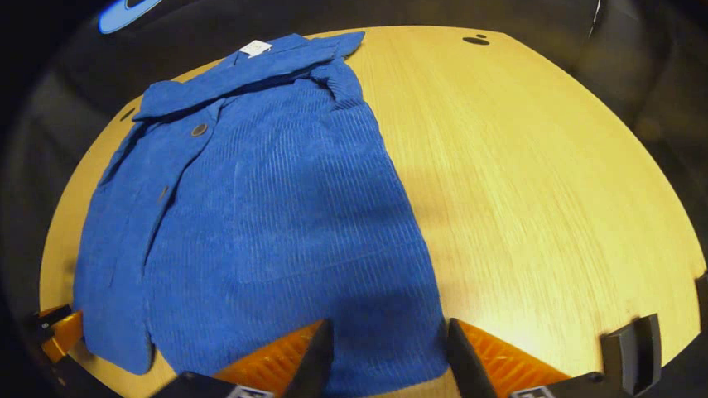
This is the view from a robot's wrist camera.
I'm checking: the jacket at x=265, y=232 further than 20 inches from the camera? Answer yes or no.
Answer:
No.
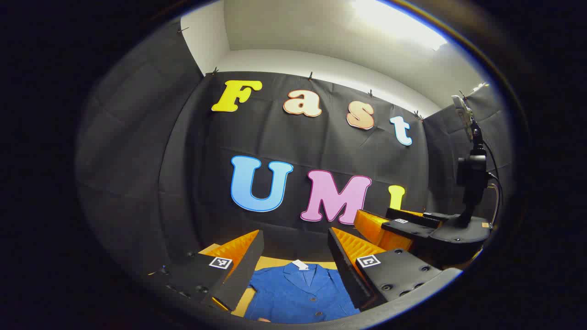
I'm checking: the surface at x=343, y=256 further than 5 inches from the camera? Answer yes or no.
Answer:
No.
